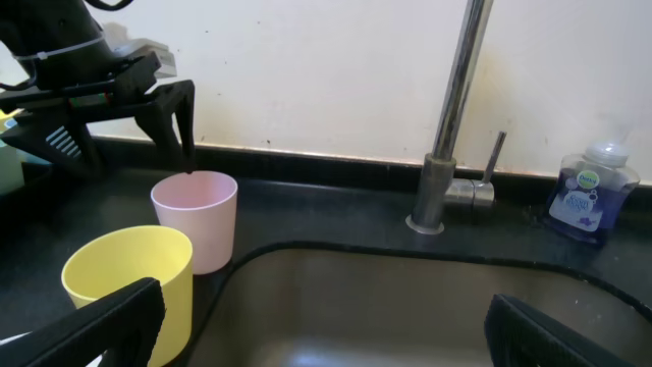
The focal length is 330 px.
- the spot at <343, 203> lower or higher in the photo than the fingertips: higher
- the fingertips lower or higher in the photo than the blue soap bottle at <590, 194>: lower
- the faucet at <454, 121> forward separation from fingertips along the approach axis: 0.267 m
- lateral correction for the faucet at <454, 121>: right
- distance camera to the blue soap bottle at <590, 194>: 0.381 m
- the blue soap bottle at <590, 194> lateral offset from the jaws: 0.289 m right
